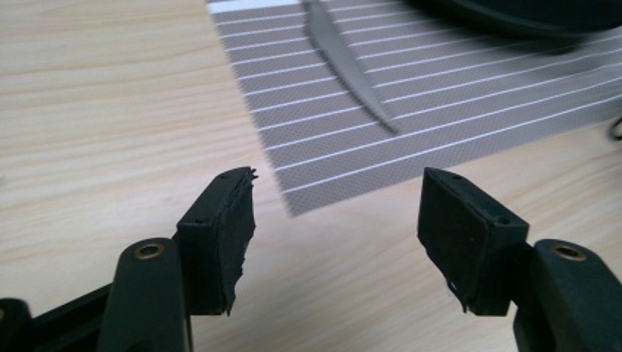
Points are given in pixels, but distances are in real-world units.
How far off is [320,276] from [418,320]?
1.69 inches

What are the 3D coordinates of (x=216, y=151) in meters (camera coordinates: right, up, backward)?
(-0.046, 0.012, -0.156)

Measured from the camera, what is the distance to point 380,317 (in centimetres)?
12.6

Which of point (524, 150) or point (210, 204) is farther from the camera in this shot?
point (524, 150)

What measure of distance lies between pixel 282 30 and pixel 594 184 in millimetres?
204

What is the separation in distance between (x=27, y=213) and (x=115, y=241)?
0.039 m

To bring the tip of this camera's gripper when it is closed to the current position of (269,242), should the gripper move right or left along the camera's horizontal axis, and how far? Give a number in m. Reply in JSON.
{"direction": "left", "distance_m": 0.027}

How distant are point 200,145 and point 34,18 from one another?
0.455 ft

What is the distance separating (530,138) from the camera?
0.185 m

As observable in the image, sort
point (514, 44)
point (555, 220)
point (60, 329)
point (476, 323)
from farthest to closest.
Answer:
point (514, 44) → point (555, 220) → point (476, 323) → point (60, 329)

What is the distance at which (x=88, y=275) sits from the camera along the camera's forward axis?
0.122m

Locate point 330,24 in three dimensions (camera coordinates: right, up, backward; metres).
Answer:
(0.013, 0.104, -0.216)

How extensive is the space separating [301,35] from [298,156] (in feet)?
0.310

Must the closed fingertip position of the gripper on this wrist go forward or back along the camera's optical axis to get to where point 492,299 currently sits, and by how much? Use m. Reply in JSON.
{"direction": "back", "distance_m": 0.039}

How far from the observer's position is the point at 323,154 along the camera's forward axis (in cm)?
16.2

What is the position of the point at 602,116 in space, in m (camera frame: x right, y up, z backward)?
(0.186, 0.038, -0.202)

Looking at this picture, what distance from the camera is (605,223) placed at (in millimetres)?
161

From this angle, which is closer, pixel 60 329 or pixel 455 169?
pixel 60 329

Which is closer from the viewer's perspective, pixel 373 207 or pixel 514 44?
pixel 373 207

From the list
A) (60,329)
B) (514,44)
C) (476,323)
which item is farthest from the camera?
(514,44)

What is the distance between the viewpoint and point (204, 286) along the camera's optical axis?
7.3cm

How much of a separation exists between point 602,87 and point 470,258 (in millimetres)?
229

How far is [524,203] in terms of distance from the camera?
0.530 feet

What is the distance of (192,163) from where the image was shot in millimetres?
151

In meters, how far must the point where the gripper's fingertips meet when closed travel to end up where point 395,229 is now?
0.047

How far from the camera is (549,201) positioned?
164mm

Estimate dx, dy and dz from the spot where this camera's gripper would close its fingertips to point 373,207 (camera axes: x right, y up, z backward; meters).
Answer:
(0.020, -0.007, -0.037)
